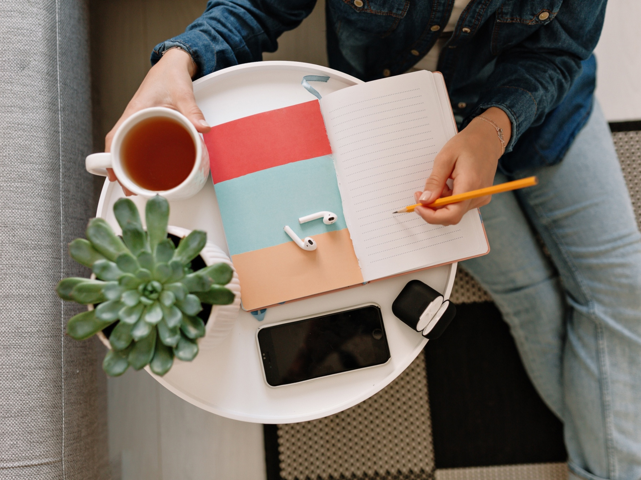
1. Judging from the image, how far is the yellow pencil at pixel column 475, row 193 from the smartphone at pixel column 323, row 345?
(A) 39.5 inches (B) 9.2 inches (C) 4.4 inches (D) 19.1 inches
(B) 9.2 inches
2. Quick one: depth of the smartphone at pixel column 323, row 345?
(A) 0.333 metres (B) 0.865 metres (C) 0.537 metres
(C) 0.537 metres
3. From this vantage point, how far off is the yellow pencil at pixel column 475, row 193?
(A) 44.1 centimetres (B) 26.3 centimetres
(A) 44.1 centimetres
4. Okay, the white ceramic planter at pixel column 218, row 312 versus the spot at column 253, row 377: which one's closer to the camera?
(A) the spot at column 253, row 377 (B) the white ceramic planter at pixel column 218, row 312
(B) the white ceramic planter at pixel column 218, row 312
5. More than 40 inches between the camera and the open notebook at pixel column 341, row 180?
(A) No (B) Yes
(A) No
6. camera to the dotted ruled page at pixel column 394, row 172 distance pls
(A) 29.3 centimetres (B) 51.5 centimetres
(B) 51.5 centimetres
